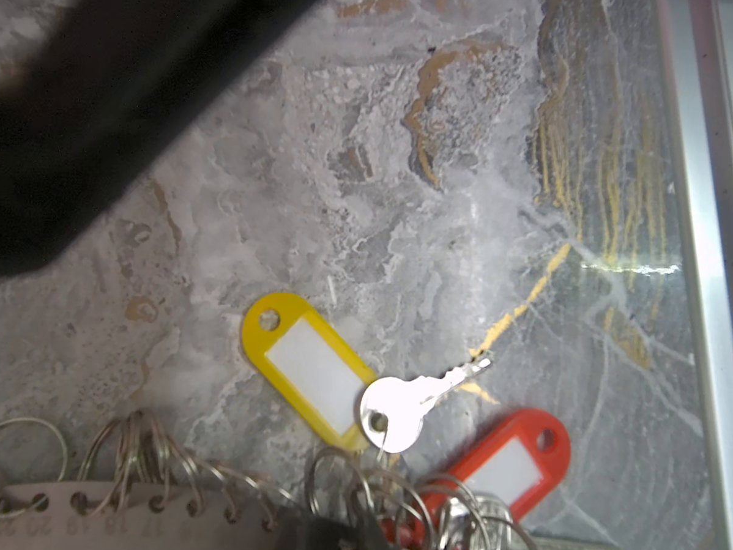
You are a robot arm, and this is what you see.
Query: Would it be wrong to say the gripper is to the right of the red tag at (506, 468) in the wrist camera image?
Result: yes
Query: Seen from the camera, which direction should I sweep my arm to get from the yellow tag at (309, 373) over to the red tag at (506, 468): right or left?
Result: right
